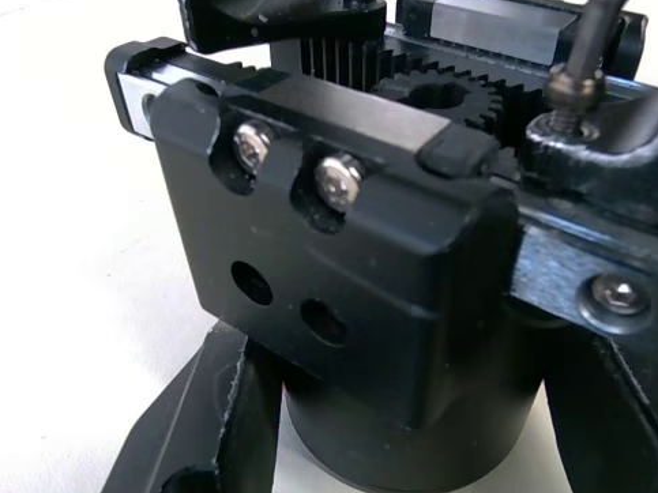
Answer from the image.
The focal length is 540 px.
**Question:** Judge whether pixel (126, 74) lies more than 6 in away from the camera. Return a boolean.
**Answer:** False

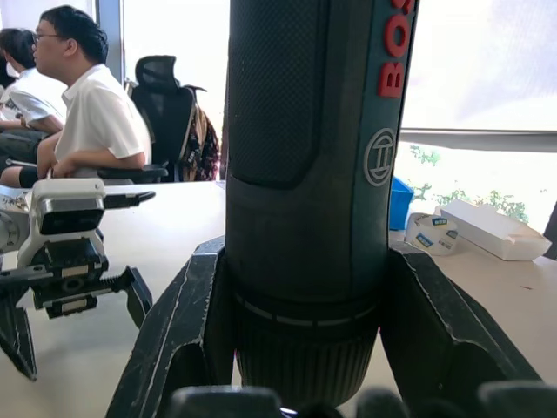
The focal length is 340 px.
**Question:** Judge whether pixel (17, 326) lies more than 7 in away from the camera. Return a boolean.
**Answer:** True

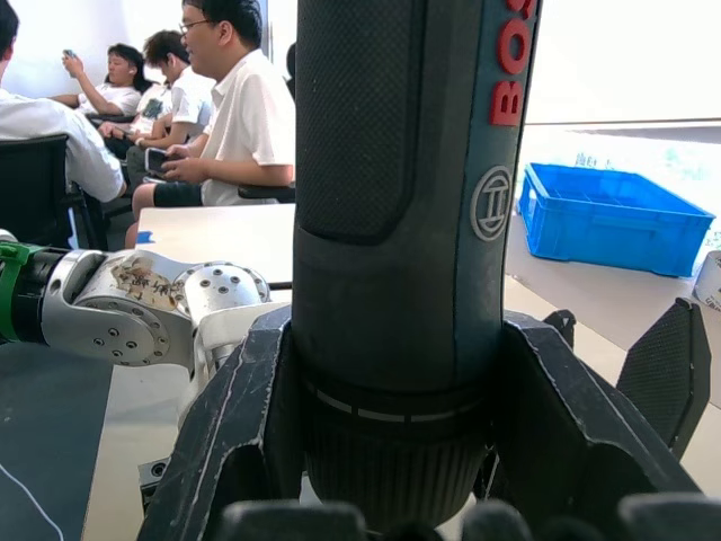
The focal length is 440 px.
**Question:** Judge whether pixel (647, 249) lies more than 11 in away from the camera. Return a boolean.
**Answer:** True

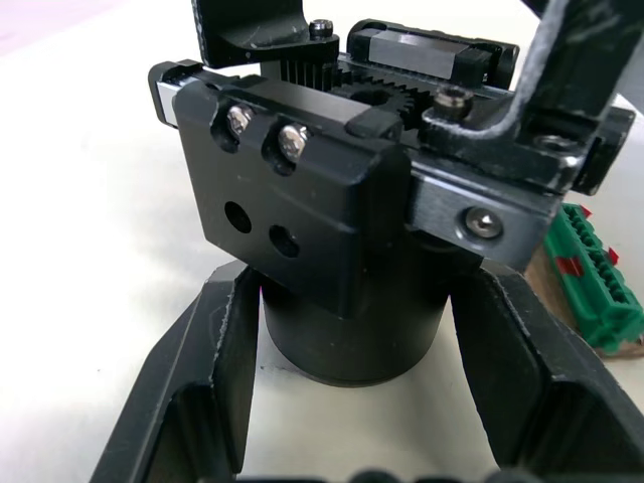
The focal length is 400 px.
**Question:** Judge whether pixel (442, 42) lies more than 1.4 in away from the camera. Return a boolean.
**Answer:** True

